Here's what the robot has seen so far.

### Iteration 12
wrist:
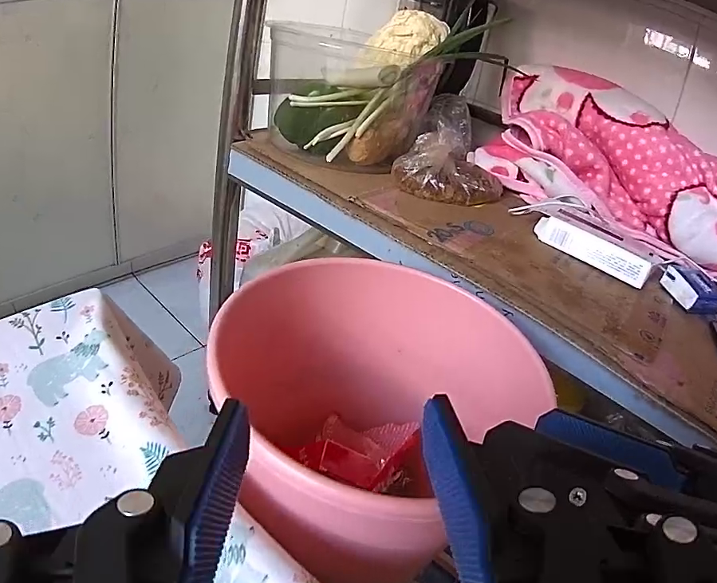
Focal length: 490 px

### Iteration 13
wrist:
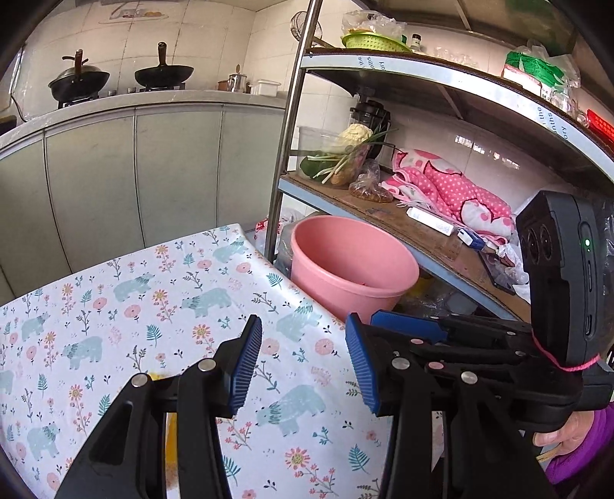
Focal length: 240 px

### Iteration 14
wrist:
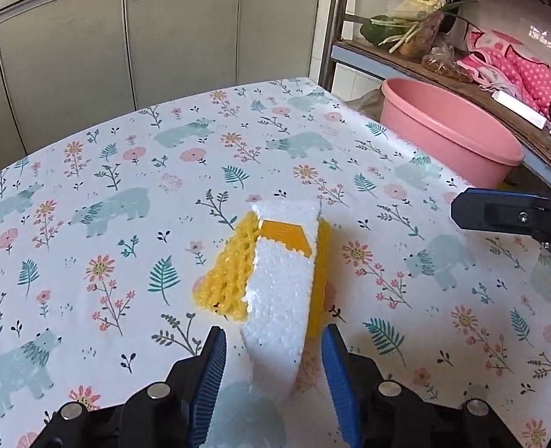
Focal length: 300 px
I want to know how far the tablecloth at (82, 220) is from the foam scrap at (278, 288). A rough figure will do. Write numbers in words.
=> Sixteen centimetres.
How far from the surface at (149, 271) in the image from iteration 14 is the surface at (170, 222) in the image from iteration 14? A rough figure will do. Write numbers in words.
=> Four centimetres.
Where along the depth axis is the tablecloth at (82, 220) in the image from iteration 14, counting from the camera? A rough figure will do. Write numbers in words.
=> Nineteen centimetres.
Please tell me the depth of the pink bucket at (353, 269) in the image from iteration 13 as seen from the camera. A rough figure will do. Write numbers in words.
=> Fifty-one centimetres.
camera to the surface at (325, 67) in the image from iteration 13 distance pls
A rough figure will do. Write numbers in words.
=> Forty-six centimetres.
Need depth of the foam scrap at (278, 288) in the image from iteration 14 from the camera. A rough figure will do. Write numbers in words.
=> Thirteen centimetres.
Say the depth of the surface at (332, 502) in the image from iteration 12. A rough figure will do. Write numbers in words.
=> Twenty-one centimetres.
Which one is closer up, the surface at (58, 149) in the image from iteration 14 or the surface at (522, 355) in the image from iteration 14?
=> The surface at (522, 355) in the image from iteration 14.
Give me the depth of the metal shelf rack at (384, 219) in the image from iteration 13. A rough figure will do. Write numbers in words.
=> Fifty-one centimetres.
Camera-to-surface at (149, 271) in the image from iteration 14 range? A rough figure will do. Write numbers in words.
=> Sixteen centimetres.
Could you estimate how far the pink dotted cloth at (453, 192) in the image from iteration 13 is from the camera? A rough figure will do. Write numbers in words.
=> Fifty-nine centimetres.
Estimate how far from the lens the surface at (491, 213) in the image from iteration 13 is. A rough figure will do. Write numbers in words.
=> Fifty-two centimetres.
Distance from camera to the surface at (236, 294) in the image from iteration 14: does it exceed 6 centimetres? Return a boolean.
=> True
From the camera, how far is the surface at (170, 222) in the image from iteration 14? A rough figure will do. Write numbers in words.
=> Nineteen centimetres.
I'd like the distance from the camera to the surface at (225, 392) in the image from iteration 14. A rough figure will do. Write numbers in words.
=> Twelve centimetres.
